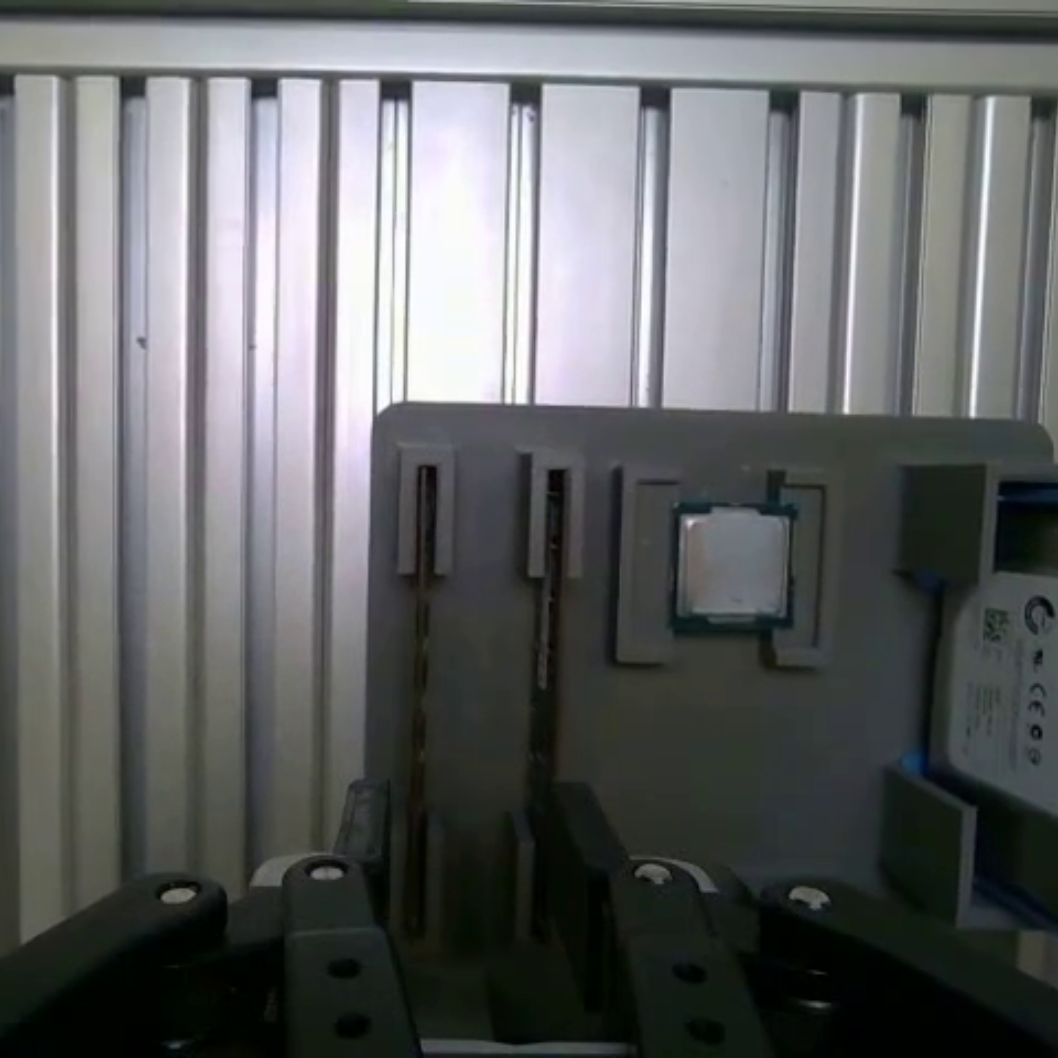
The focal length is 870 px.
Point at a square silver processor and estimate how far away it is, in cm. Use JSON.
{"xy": [732, 549], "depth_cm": 24.8}
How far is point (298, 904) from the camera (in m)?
0.102
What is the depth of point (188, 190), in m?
0.260
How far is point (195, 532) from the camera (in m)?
0.267
